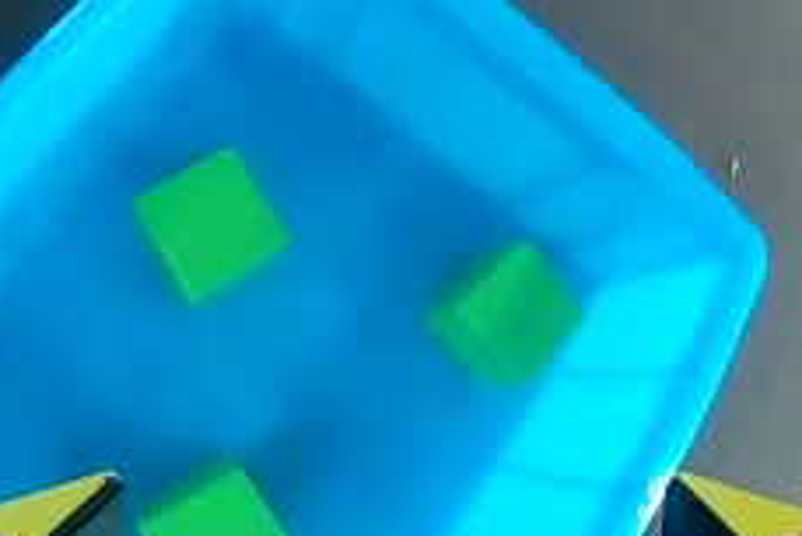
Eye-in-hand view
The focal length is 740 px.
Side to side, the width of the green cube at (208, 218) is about 2.8 centimetres.
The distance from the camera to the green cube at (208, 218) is 17.4 centimetres.
